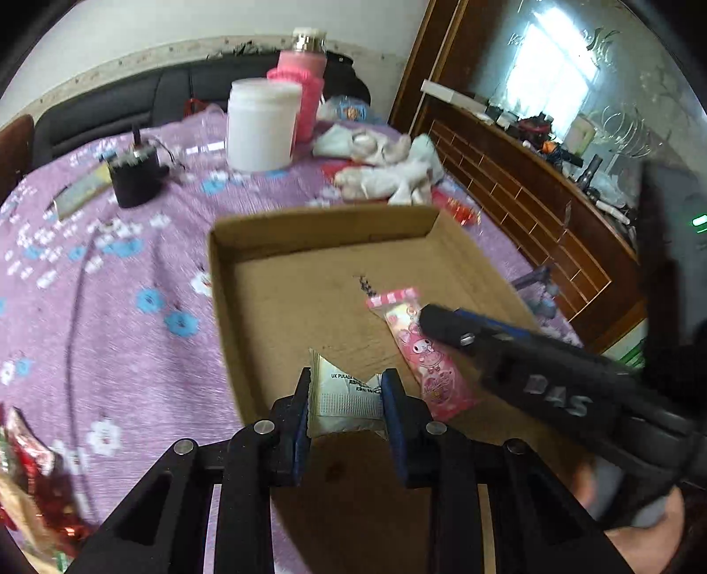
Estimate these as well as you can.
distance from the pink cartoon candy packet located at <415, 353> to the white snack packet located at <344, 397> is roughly 53 mm
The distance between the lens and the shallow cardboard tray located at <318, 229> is 197 mm.
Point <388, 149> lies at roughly 304 mm from the camera.
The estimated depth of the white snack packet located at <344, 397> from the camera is 125 mm.
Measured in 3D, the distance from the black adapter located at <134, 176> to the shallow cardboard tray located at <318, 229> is 204 mm.
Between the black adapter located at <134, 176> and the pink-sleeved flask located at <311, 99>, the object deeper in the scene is the pink-sleeved flask.
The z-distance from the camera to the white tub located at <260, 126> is 230 mm.
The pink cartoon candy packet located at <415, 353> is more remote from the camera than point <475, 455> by 91 mm.
